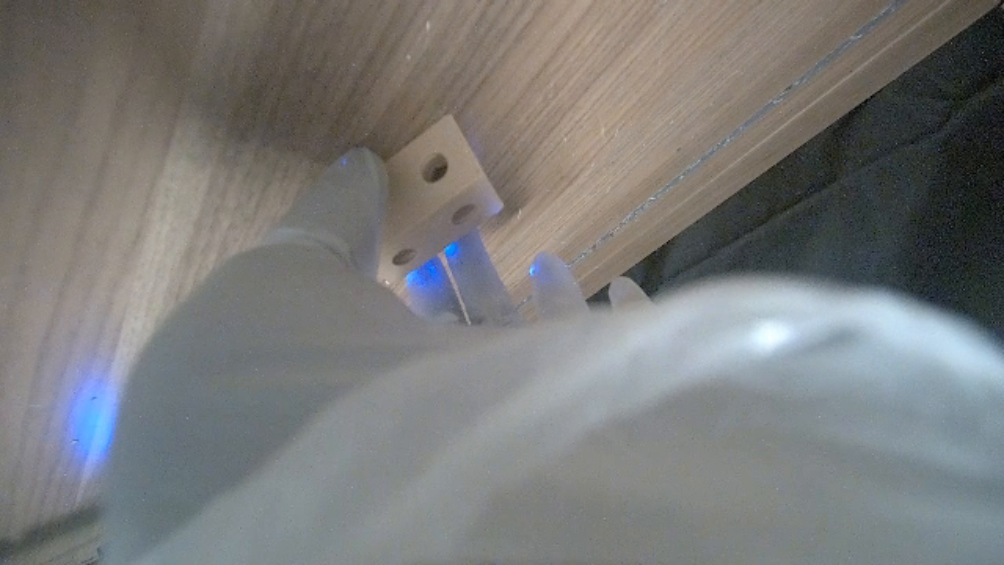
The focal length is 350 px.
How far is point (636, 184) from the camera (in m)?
0.291
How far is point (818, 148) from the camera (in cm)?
47.4
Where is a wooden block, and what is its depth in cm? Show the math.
Pixel: (444, 198)
Endpoints: (390, 160), (448, 243)
Size in pixels = sqrt((448 - 390)^2 + (243 - 160)^2) = 101 px
Physical size: about 3.7 cm
Distance = focal length * physical size / size in pixels = 350 * 3.7 / 101 = 12.8 cm
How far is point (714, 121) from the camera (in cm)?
26.2
